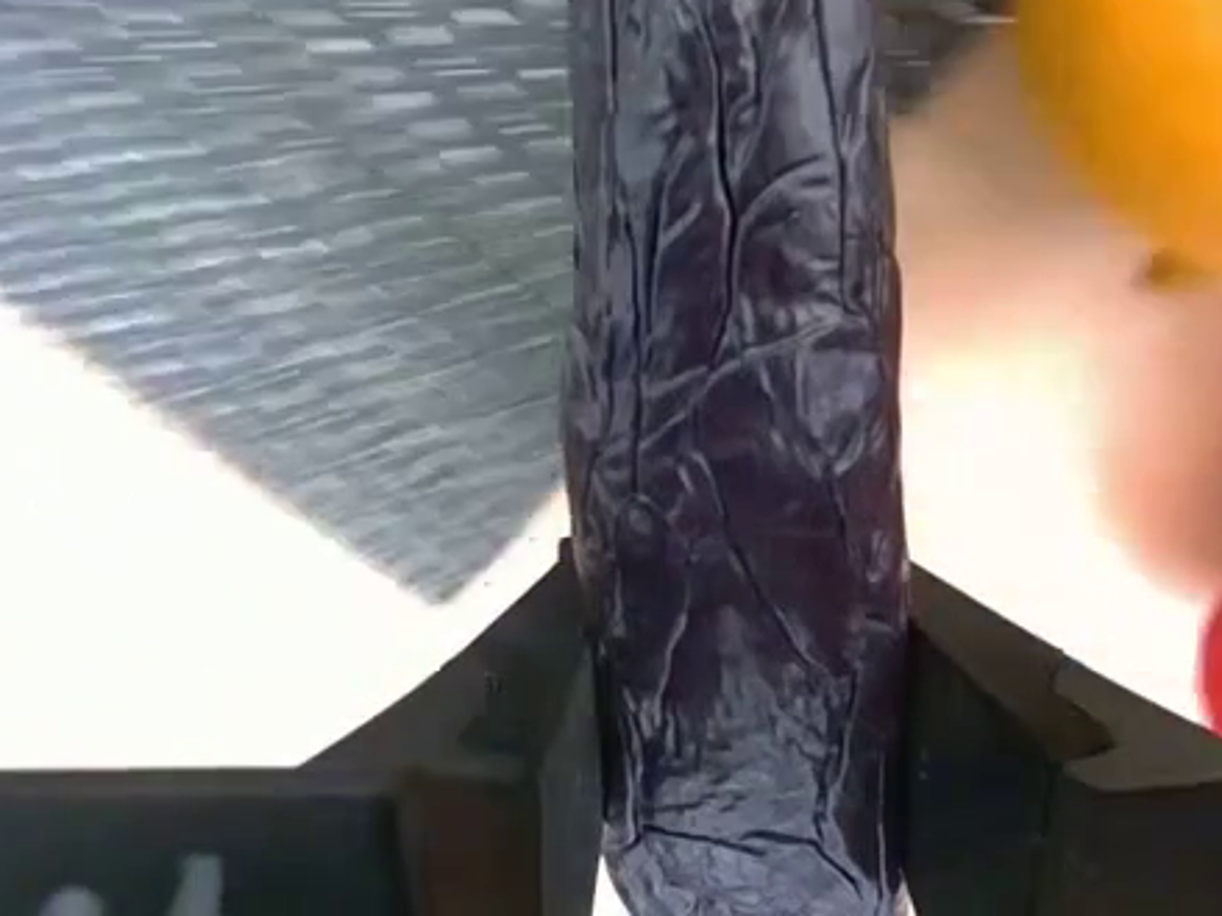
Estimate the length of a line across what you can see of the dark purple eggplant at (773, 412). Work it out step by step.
Physical span ≈ 3.0 cm
Edge pixels: (563, 419), (897, 409)
Span in the image = √((897 - 563)² + (419 - 409)²) = 334 px
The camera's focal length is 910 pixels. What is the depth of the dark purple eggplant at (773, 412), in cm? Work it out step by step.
Distance from the camera = focal length × physical span / span in the image = 910 × 3.0 / 334 = 8.2 cm
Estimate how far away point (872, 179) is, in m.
0.077
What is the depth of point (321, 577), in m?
0.159
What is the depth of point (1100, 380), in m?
0.120
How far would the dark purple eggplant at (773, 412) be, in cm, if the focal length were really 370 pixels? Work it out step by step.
Distance from the camera = focal length × physical span / span in the image = 370 × 3.0 / 334 = 3.3 cm
